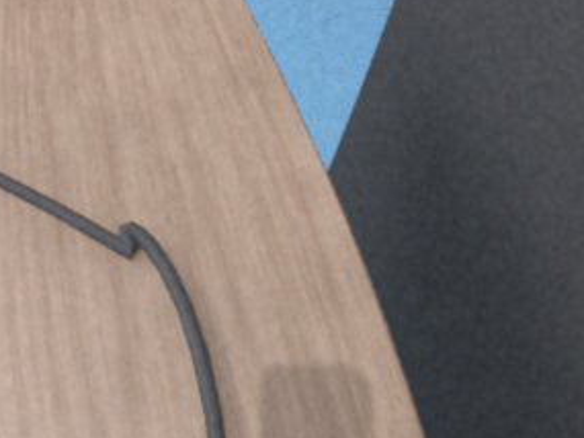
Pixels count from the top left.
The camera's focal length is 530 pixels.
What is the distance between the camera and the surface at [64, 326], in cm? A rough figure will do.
It's about 15 cm away.
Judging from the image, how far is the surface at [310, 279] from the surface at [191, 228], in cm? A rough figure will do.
About 4 cm.
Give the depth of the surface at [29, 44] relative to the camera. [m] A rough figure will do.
Depth: 0.22 m.
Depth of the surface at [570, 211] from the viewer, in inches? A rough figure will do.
18 in or so.
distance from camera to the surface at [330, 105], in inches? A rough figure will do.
It's 58 in away.
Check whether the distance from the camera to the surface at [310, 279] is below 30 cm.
Yes
